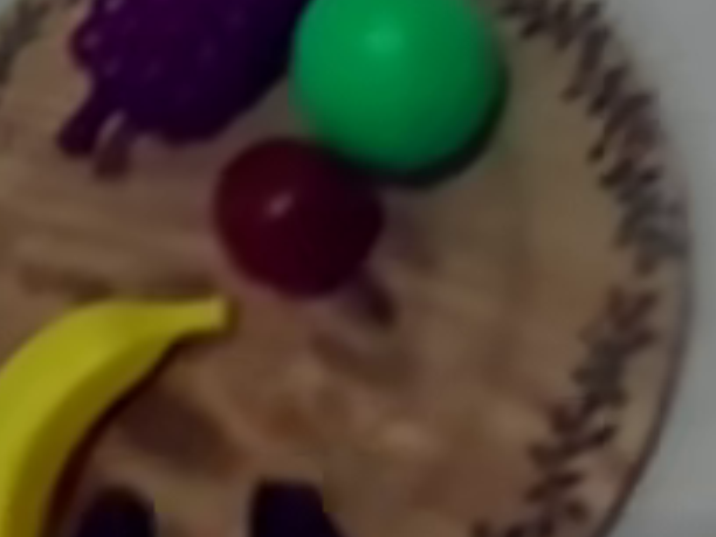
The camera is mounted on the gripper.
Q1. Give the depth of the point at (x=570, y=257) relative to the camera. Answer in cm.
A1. about 40.2 cm

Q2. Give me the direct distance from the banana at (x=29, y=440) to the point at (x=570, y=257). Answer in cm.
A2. about 17.4 cm

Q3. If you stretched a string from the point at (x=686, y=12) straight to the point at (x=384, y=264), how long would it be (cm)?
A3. about 12.7 cm

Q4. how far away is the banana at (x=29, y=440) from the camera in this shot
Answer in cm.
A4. about 41.4 cm

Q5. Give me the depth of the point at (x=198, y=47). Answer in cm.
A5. about 43.5 cm

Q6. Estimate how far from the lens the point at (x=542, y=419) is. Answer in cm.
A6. about 38.7 cm

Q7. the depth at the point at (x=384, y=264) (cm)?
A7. about 43.0 cm

